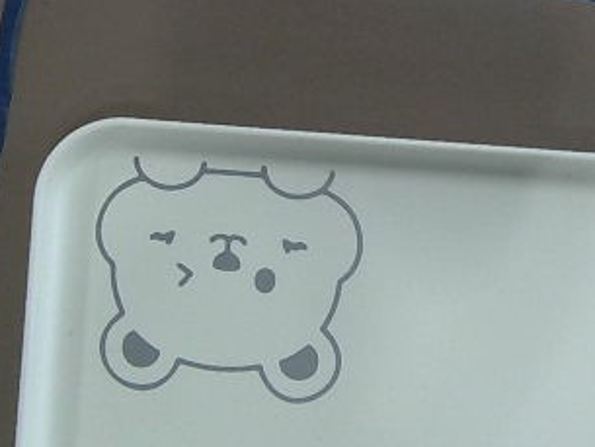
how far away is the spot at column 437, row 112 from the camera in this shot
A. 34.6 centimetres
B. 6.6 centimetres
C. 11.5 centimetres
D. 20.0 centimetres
A
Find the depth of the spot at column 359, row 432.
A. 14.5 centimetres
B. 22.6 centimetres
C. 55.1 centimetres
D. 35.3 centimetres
D
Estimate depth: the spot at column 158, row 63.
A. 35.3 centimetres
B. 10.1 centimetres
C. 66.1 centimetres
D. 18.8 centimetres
A
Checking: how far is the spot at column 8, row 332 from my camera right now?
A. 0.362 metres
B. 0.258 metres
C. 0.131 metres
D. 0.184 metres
A
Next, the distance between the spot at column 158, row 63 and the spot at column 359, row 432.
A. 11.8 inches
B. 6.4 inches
B
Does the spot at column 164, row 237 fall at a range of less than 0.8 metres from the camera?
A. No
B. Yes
B
